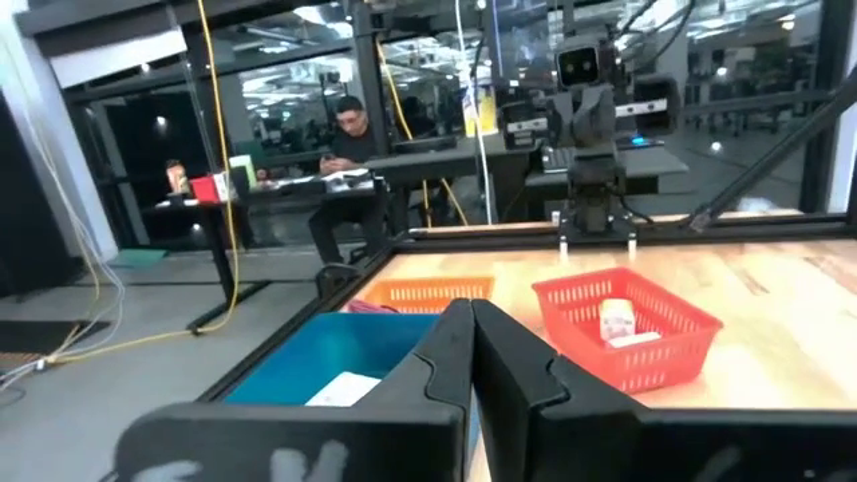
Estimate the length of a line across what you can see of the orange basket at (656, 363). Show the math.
True span: about 16.8 cm
Edges: (543, 282), (698, 372)
Span in pixels = sqrt((698 - 543)^2 + (372 - 282)^2) = 179 px
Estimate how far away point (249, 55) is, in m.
3.61
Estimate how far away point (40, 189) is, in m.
3.68
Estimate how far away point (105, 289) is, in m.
3.65
